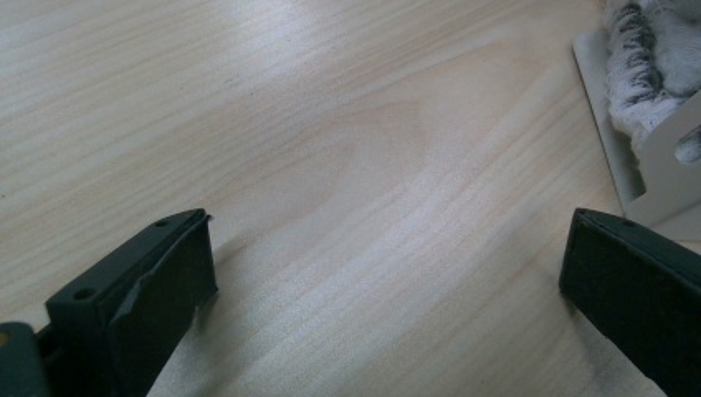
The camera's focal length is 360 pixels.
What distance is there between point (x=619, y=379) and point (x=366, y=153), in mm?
Approximately 93 millimeters
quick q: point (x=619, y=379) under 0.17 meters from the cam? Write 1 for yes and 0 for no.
1
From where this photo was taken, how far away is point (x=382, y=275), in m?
Approximately 0.102 meters
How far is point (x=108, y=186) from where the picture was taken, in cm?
Approximately 11.4 centimeters
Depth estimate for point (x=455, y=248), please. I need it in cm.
Approximately 10.6 centimeters
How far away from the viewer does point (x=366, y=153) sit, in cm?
Approximately 12.0 centimeters
